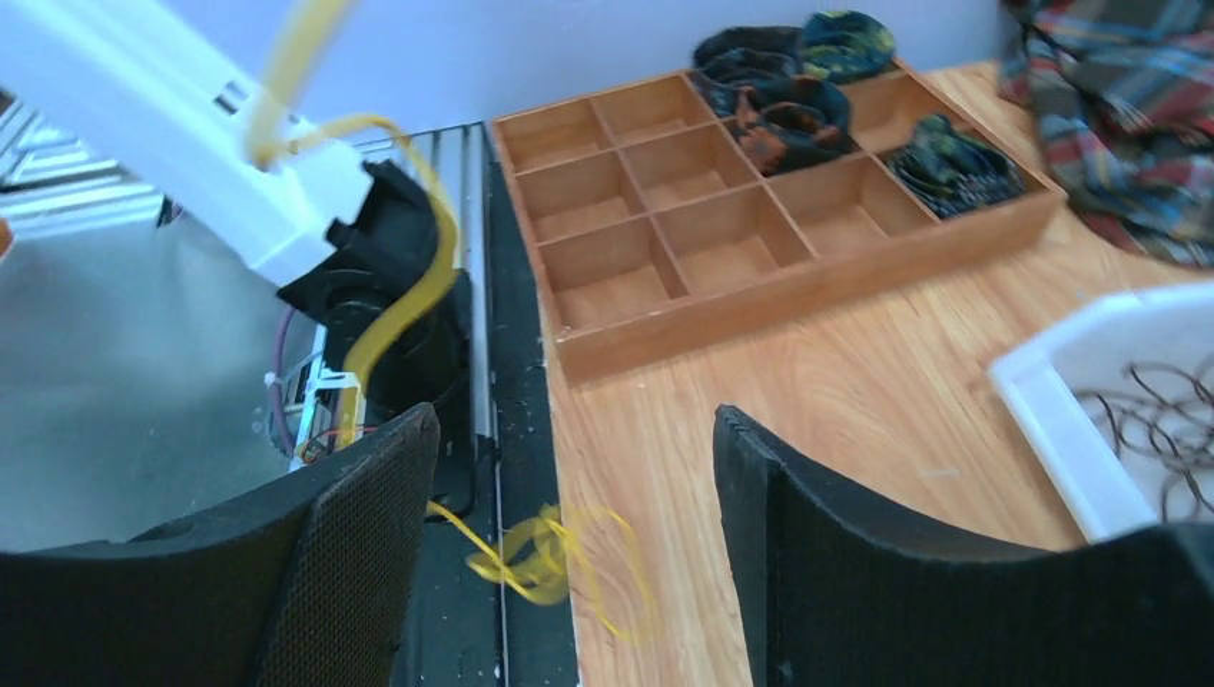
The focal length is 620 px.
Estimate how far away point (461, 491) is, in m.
0.360
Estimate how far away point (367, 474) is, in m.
0.100
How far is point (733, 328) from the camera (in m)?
0.403
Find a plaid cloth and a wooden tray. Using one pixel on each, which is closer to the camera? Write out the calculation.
Plaid cloth: at (1105, 70), depth ≈ 47.8 cm
Wooden tray: at (667, 256), depth ≈ 40.9 cm
Compare the depths: 40.9 < 47.8
Closer to the camera: wooden tray
